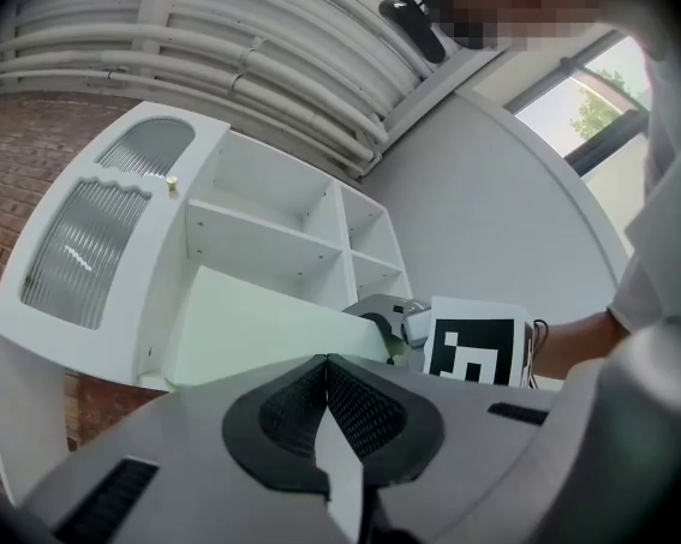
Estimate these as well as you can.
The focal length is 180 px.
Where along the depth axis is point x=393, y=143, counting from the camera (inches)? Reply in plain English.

Point x=393, y=143 has a depth from the camera of 51.7 in.

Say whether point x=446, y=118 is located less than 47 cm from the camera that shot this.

no

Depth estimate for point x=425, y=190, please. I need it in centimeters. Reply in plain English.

Along the camera's viewing axis, point x=425, y=190 is 104.0 cm out.

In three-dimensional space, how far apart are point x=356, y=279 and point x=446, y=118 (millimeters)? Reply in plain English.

Point x=356, y=279 and point x=446, y=118 sit about 1345 mm from each other.

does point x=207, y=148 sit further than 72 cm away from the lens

no

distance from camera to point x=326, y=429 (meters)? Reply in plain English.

Along the camera's viewing axis, point x=326, y=429 is 0.413 m out.

